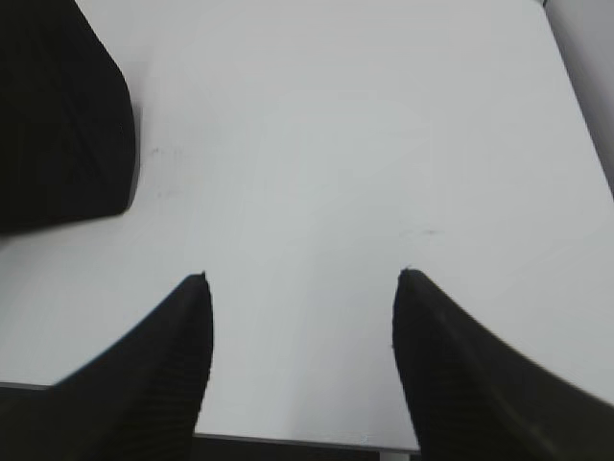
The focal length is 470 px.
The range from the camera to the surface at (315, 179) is 18 inches.
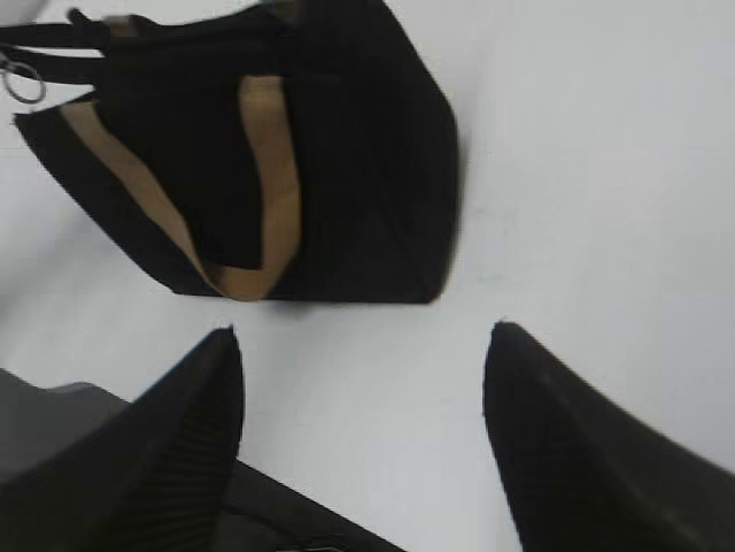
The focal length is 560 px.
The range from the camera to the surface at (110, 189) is 15 inches.
